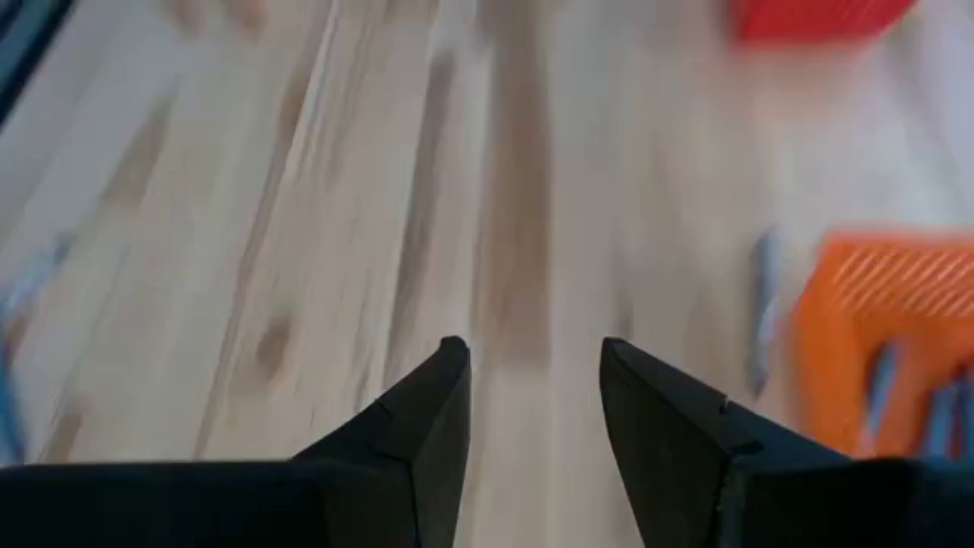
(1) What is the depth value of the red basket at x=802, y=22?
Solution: 31.3 centimeters
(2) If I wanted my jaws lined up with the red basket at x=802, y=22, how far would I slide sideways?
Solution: 18.5 centimeters to the right
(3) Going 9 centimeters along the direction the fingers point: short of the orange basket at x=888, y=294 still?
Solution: yes
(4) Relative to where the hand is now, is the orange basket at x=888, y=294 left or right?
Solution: right
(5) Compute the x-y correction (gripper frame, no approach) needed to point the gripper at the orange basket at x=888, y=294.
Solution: 17.9 centimeters to the right, 3.7 centimeters down
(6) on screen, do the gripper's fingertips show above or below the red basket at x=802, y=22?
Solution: below
